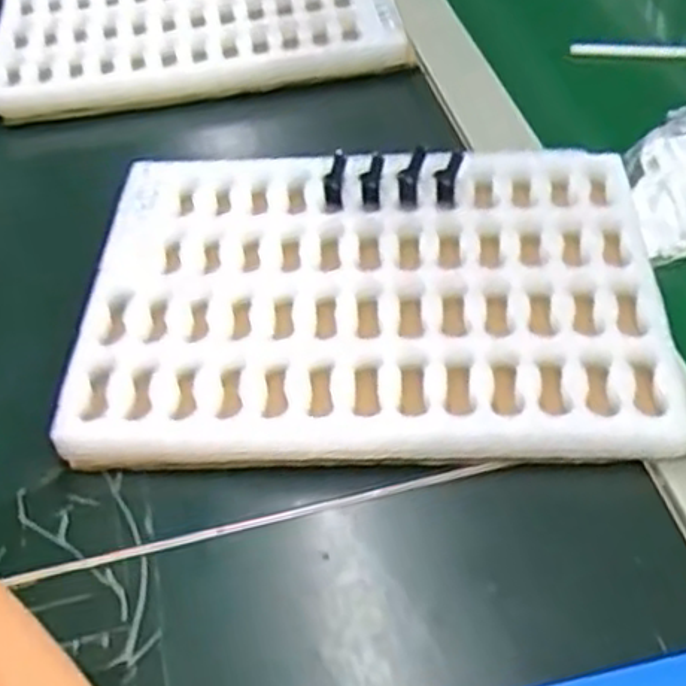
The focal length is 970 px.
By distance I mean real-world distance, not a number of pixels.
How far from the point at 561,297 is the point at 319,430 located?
0.138 meters

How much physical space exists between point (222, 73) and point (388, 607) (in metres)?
0.362

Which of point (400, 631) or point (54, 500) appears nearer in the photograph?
point (400, 631)

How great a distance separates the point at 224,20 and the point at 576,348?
0.353 metres

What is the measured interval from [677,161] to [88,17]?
1.308ft

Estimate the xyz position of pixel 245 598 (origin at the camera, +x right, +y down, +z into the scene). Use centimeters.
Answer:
(-3.9, 10.1, 39.2)

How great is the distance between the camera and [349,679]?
14.68 inches

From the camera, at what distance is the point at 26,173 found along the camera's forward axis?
0.630m

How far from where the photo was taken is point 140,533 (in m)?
0.413

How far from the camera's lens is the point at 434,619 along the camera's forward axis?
15.12 inches

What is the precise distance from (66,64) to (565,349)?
0.381 metres

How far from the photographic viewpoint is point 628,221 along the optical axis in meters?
0.490

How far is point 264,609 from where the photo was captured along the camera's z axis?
38.9 centimetres

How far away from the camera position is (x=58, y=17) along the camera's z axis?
2.153ft

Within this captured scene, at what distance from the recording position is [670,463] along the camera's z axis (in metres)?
0.421

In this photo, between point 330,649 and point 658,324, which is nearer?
point 330,649

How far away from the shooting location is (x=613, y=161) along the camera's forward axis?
1.697 feet

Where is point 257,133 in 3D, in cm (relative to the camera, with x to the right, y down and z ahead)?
(-5.6, -13.8, 62.9)

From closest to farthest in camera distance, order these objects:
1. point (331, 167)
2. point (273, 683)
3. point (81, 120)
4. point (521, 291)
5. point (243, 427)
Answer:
point (273, 683), point (243, 427), point (521, 291), point (331, 167), point (81, 120)

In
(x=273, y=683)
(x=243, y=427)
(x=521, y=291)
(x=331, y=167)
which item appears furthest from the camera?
(x=331, y=167)

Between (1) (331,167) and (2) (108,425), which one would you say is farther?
(1) (331,167)

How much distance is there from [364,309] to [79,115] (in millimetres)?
252

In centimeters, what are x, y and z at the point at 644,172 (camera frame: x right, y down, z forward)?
(17.0, -9.6, 54.2)
